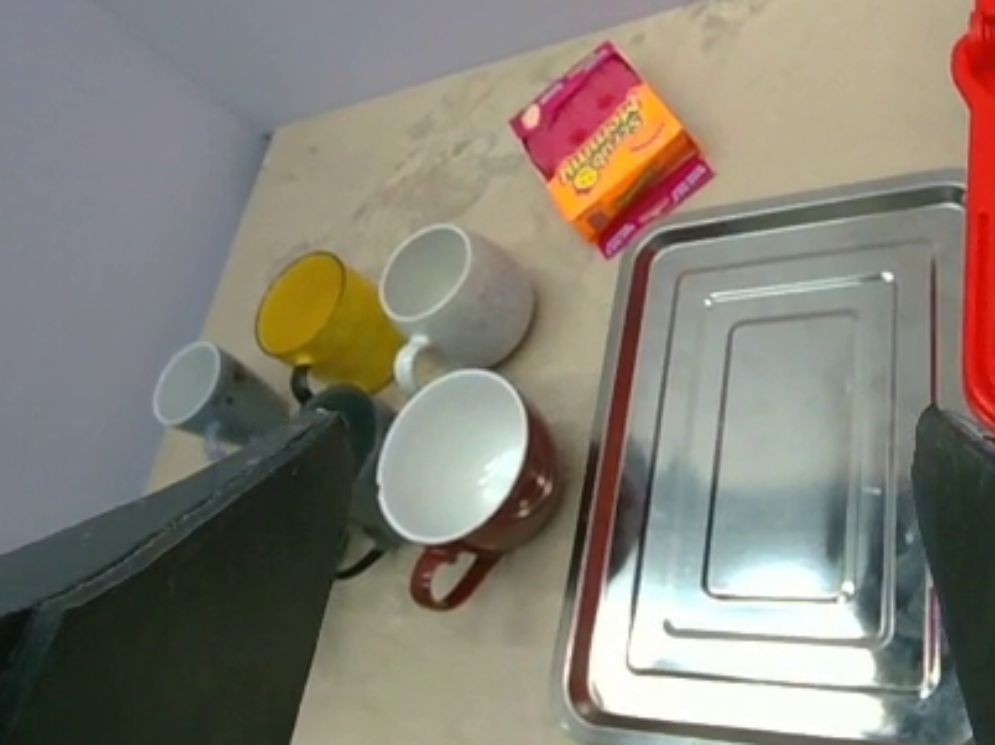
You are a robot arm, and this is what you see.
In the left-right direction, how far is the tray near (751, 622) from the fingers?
Right 6.4cm.
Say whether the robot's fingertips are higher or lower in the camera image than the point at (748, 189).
Lower.
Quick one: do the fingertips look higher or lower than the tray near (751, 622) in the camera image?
Higher.
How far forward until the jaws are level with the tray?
13.1cm.
